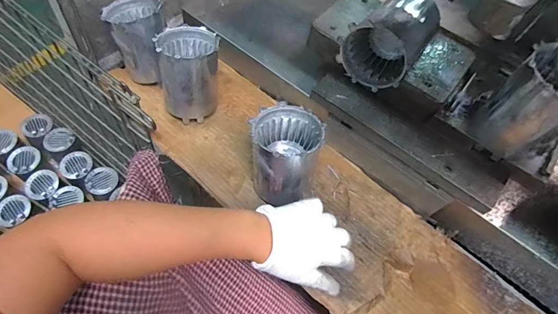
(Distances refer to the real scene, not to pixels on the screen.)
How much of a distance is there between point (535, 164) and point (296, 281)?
345 millimetres

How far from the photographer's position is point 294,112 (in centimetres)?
48.1

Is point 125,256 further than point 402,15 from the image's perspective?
No

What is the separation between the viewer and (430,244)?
1.684 feet

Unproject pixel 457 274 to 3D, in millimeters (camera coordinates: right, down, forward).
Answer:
(247, 165, 496)

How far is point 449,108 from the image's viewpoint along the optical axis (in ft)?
1.611

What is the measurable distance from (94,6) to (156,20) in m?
0.112

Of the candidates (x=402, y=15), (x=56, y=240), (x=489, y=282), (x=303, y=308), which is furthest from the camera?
(x=303, y=308)

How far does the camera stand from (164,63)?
0.483 meters

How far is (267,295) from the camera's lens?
1.758 feet

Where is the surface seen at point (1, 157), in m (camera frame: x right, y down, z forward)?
(-0.779, 0.001, 0.897)

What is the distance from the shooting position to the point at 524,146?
0.455 m

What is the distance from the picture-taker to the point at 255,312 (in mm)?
511

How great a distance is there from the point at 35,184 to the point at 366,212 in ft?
2.901

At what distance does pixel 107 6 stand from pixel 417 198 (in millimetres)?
570

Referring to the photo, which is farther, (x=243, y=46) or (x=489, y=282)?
(x=243, y=46)

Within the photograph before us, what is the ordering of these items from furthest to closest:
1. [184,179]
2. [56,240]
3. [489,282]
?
1. [184,179]
2. [489,282]
3. [56,240]

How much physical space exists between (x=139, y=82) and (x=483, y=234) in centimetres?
58.8

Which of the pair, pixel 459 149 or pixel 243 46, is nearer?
pixel 459 149

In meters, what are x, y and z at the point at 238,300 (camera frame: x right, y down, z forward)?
(-0.061, 0.208, 0.488)

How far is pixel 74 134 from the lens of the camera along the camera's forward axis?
97.0 cm

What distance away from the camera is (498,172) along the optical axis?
48.4 centimetres

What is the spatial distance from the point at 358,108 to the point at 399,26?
11.6 centimetres
